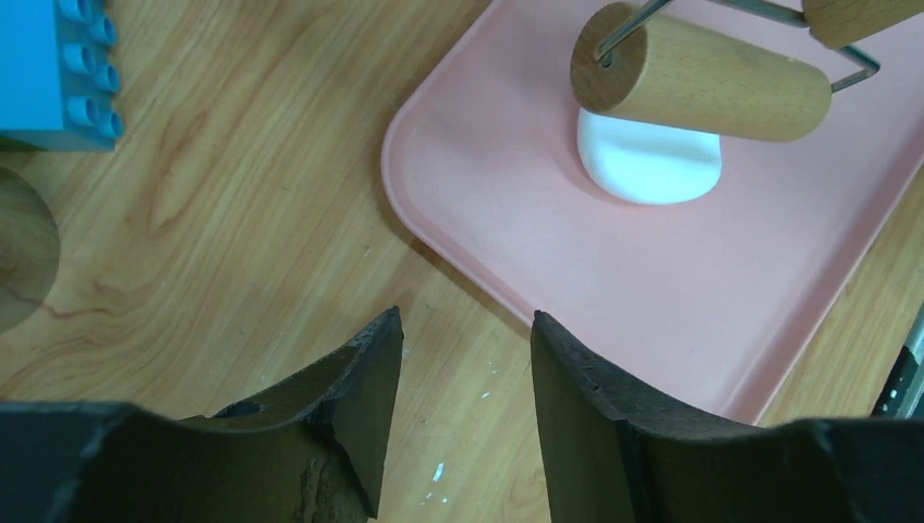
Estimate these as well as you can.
depth from camera, the dough vs the wooden roller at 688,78: farther
Horizontal move in the image needed to bring the wooden roller to the blue block at 59,75: left.
The horizontal direction the blue block at 59,75 must move in the image to reach the dough is right.
The answer for where the blue block at 59,75 is vertically in the image relative to the dough is up.
